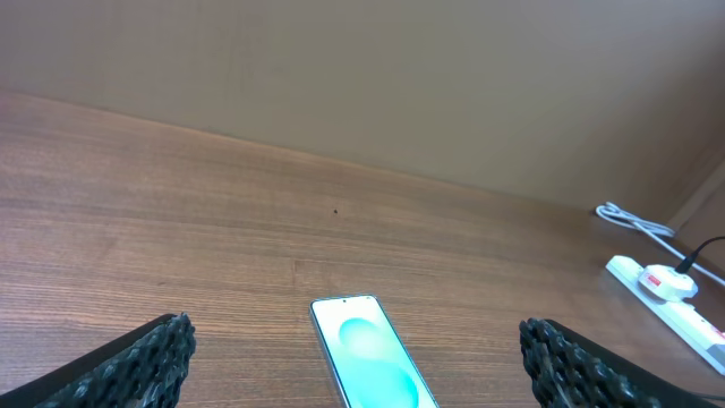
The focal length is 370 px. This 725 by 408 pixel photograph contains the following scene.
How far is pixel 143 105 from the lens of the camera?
538mm

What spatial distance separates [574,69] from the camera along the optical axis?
25.20 inches

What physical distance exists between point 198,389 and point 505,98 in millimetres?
625

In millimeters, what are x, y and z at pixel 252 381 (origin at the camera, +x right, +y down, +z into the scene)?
(-79, 125, 258)

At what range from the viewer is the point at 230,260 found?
353 millimetres

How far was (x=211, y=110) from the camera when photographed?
56.1 centimetres

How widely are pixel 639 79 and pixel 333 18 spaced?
22.81 inches

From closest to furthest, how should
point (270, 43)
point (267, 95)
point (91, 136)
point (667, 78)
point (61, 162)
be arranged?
point (61, 162) < point (91, 136) < point (270, 43) < point (267, 95) < point (667, 78)

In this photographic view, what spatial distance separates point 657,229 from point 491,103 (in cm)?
56.6

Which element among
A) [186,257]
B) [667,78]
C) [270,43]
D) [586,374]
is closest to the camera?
[586,374]

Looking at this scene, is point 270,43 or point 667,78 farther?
point 667,78

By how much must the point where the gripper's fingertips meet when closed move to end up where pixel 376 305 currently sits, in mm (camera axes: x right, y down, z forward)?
(14, 63, 257)

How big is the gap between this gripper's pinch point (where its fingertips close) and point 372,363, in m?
0.219

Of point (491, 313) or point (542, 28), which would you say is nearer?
point (491, 313)

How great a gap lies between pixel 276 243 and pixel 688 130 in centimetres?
88.5

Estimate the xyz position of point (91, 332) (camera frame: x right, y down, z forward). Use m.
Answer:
(-0.188, 0.088, 0.251)

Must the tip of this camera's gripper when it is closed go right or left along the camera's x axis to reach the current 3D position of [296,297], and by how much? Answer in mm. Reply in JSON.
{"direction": "left", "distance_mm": 61}

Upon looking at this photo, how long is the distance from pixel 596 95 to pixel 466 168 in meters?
0.272

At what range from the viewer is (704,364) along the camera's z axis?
459 millimetres

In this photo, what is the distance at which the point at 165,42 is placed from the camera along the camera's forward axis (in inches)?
19.70

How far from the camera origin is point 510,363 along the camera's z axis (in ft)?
1.159

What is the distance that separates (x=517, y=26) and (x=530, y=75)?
90 millimetres

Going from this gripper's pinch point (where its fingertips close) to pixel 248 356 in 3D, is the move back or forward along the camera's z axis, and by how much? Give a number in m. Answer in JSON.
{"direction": "forward", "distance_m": 0.179}

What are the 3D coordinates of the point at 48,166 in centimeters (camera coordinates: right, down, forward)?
(-33.5, -4.1, 38.6)

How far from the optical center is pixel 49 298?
26.3 cm

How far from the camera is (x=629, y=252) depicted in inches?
27.82

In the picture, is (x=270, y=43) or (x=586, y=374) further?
(x=270, y=43)
